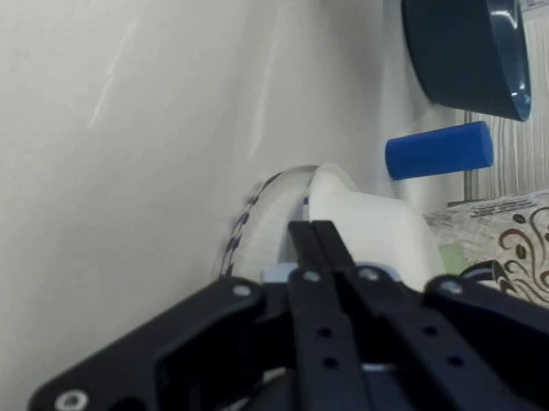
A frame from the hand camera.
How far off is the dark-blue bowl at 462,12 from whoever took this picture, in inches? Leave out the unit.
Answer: 14.6
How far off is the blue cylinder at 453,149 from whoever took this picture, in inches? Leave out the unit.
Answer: 12.5
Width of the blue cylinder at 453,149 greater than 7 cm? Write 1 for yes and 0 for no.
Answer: 0
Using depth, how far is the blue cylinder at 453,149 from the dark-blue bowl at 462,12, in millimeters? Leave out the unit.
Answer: 122
